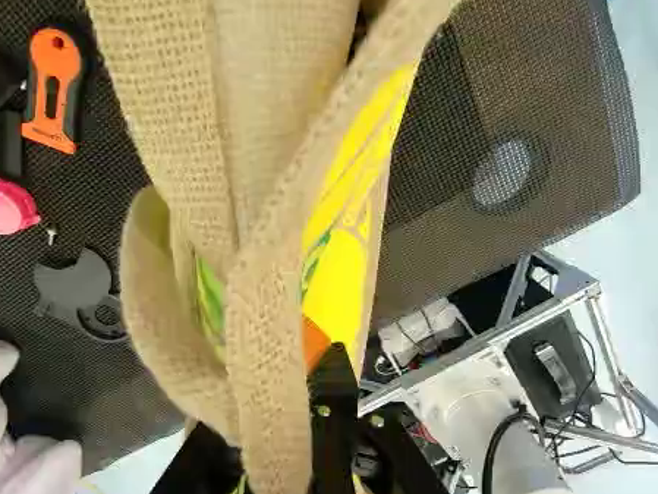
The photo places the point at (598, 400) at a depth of 30.5 inches.
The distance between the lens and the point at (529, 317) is 24.4 inches.
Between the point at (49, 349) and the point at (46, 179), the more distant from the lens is the point at (49, 349).
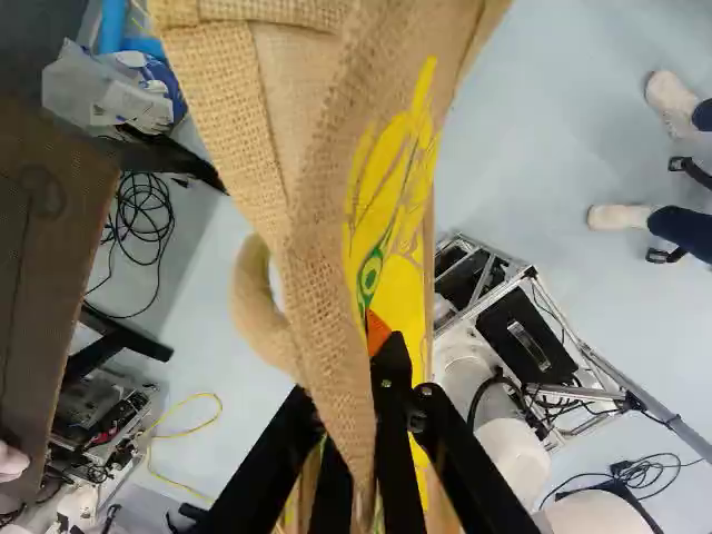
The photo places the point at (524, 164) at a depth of 40.3 inches.
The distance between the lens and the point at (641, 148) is 39.1 inches.
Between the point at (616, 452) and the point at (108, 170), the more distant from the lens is the point at (616, 452).
